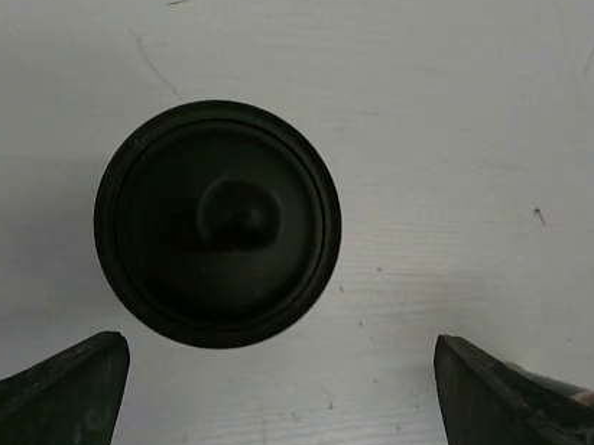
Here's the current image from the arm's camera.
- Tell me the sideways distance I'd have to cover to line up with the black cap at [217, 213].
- 11 mm to the left.
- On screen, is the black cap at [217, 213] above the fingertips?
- Yes.
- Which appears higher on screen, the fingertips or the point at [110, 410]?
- The fingertips.
